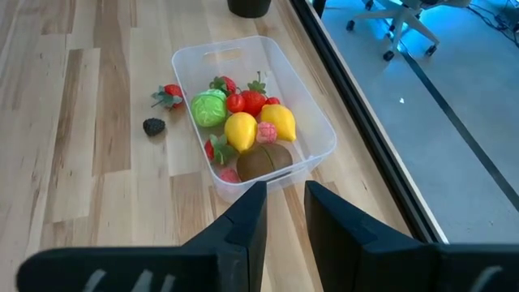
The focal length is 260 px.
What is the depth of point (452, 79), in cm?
181.5
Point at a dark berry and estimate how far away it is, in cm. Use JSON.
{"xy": [152, 126], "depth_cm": 33.5}
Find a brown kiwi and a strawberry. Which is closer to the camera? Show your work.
Brown kiwi: pixel (263, 161), depth ≈ 30.1 cm
Strawberry: pixel (169, 96), depth ≈ 35.3 cm
Compare the depths: 30.1 < 35.3
Closer to the camera: brown kiwi
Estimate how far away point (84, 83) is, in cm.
37.5
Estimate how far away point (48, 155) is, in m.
0.32
